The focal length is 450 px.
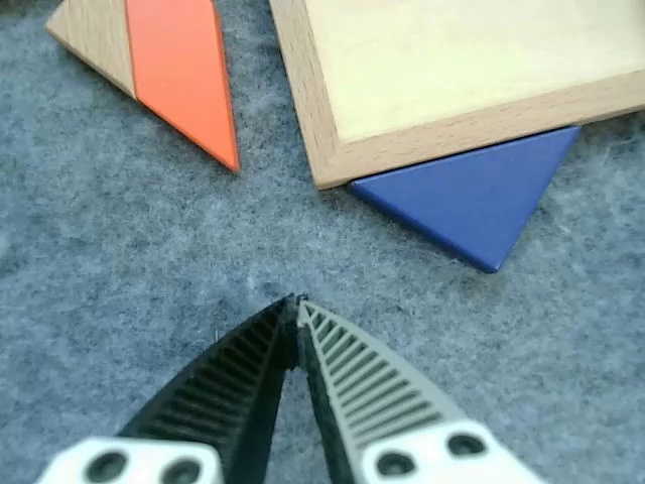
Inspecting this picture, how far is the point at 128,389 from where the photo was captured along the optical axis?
0.132 meters

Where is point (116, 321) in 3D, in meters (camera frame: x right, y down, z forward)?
(-0.060, 0.023, 0.133)

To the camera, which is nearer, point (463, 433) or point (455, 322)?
point (463, 433)

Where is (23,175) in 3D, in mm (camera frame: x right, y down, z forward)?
(-89, -20, 136)

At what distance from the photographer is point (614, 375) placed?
0.129m

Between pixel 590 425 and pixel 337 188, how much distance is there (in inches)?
3.86

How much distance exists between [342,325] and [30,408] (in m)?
0.098

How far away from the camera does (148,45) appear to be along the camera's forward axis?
5.04 inches

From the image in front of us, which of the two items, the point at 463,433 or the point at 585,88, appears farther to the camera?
the point at 585,88

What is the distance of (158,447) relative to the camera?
0.072 metres

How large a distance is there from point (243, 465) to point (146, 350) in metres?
0.065

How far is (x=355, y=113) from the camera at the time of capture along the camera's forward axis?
133 millimetres

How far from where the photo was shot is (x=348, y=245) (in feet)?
0.435

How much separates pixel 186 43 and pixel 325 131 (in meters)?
0.046

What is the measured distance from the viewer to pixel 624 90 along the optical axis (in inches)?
4.92

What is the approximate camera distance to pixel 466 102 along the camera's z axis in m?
0.132

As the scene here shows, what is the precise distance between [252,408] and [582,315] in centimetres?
9.8

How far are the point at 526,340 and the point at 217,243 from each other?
93 millimetres

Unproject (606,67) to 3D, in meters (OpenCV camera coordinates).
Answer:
(0.082, -0.051, 0.132)

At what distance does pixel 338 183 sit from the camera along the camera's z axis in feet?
0.413

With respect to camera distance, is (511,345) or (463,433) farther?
(511,345)
